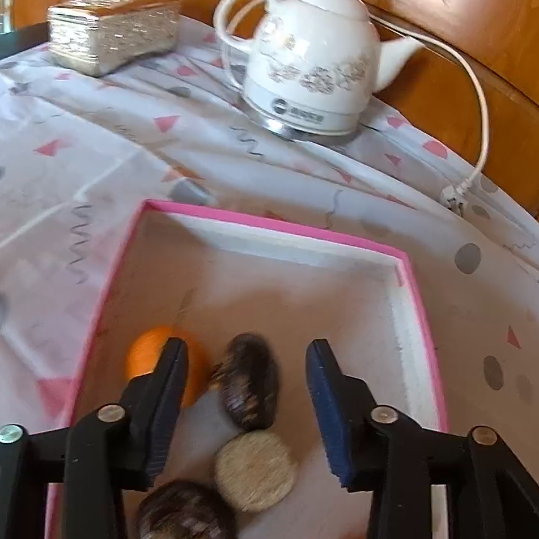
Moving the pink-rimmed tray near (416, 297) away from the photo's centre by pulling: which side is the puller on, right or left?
right
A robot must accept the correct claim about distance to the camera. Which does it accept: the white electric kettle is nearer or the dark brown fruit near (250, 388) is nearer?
the dark brown fruit is nearer
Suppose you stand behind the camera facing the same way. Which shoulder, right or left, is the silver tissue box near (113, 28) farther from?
right
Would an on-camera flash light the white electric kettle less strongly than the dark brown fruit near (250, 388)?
yes
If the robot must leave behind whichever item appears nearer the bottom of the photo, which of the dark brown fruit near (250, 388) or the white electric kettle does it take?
the white electric kettle
